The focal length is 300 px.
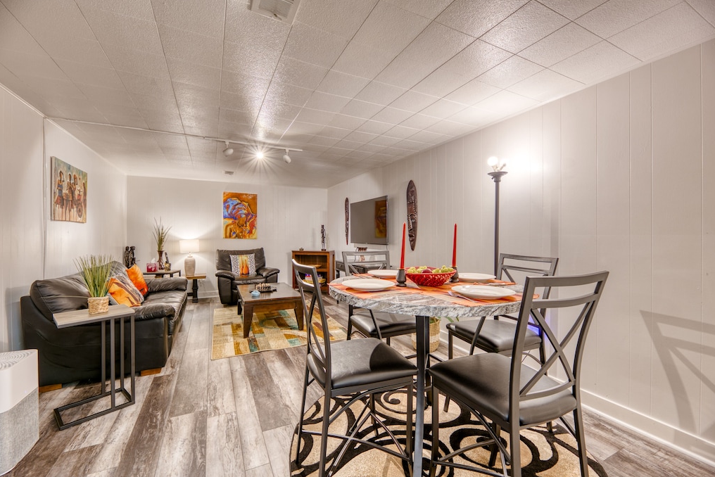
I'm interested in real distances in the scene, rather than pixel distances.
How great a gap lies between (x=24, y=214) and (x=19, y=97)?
0.92 m

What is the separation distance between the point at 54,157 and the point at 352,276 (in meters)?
3.17

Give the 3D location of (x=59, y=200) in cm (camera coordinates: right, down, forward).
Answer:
(-291, -37, 295)

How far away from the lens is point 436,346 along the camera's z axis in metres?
3.16

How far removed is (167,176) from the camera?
563cm

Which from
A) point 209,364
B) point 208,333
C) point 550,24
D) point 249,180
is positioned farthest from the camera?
point 249,180

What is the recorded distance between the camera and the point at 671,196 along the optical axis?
1.78 m

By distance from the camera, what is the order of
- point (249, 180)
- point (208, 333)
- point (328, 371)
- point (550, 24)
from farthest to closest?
point (249, 180) → point (208, 333) → point (550, 24) → point (328, 371)

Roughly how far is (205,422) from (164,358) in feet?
3.20

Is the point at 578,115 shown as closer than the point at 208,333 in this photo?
Yes

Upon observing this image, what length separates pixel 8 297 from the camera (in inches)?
87.9

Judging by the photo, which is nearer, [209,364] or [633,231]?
[633,231]

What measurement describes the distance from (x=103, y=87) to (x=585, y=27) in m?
3.12

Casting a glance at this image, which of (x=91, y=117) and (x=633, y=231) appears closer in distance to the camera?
(x=633, y=231)

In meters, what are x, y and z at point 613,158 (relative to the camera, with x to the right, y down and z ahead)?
(1.73, -0.54, 2.04)

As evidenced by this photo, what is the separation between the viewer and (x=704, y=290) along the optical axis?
5.44 feet

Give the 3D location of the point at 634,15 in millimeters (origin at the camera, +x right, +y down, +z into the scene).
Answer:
(1345, -1085, 1463)

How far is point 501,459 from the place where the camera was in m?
1.52

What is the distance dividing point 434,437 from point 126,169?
5868mm

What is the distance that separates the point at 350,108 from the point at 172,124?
1.79 m

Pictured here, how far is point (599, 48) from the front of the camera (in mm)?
1736

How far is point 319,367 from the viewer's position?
142cm

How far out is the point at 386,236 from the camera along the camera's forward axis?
4.52 meters
